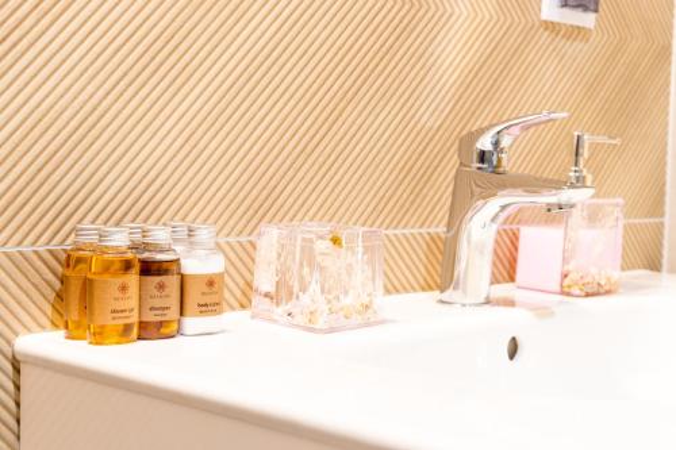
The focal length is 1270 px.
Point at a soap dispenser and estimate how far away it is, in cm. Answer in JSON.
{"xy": [575, 239], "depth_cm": 126.0}
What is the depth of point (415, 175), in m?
1.24
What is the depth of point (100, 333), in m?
0.91
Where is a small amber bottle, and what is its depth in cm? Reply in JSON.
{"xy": [112, 289], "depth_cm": 91.0}
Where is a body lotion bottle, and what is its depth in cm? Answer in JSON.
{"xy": [202, 283], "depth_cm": 96.3}
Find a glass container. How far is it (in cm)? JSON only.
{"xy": [318, 276], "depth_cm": 102.3}
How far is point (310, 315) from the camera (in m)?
1.01
